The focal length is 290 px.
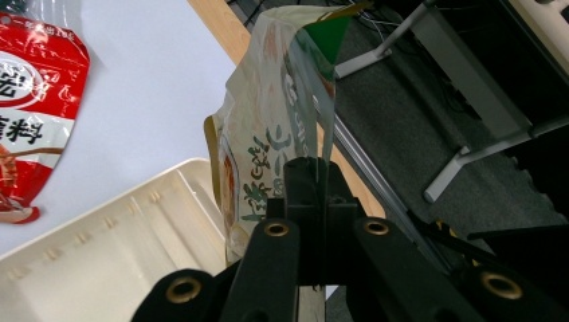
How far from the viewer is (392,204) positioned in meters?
1.342

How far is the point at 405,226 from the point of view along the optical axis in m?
1.321

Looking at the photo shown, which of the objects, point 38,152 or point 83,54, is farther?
point 83,54

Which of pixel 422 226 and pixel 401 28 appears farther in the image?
pixel 401 28

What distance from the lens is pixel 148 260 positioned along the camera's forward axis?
298 mm

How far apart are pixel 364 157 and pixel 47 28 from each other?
1.244 metres

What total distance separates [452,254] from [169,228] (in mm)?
1414

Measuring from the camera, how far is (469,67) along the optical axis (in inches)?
54.02

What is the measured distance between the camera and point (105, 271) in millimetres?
280

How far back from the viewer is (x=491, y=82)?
4.421 ft

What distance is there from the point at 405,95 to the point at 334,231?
1.763 meters

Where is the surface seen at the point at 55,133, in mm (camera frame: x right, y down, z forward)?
(-241, -29, 306)

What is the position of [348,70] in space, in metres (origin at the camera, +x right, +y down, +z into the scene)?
(0.331, -0.468, 1.505)

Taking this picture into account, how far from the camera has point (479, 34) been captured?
144.1cm

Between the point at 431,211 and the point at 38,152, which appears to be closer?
the point at 38,152

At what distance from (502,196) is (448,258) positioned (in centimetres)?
68.6

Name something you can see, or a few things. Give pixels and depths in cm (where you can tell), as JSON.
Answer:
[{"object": "pouch", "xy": [269, 134]}, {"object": "tray", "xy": [101, 235], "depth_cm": 28.8}]

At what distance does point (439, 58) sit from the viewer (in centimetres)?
145.0
